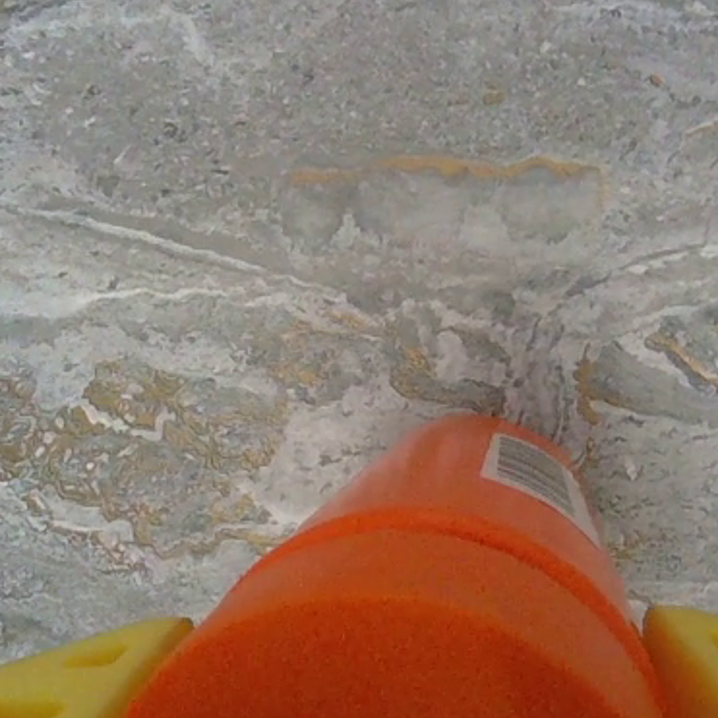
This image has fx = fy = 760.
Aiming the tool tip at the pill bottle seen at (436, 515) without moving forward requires 2 millimetres to the right and 25 millimetres up.
